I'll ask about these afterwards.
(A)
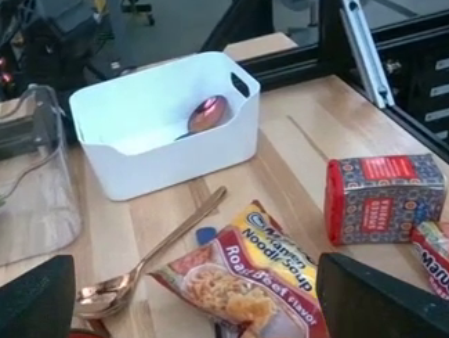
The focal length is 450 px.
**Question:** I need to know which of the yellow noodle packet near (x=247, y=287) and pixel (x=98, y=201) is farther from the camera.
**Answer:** pixel (x=98, y=201)

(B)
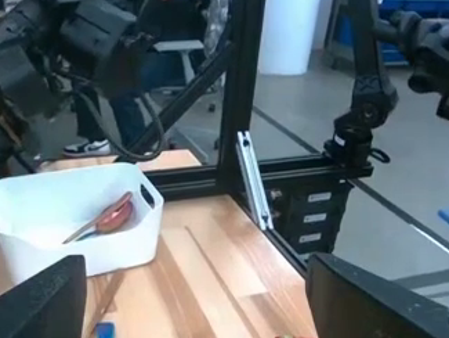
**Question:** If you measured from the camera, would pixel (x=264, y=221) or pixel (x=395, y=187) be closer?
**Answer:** pixel (x=264, y=221)

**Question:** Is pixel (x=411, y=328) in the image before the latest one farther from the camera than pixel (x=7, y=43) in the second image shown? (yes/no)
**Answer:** no

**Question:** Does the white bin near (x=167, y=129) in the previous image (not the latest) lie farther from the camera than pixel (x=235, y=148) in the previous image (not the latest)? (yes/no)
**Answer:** yes

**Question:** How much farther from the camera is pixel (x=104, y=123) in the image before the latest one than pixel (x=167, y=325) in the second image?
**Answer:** 8.2 centimetres

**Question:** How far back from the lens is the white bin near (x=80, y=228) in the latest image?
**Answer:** approximately 61.2 centimetres

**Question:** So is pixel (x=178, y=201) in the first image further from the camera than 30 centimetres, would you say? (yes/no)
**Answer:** yes

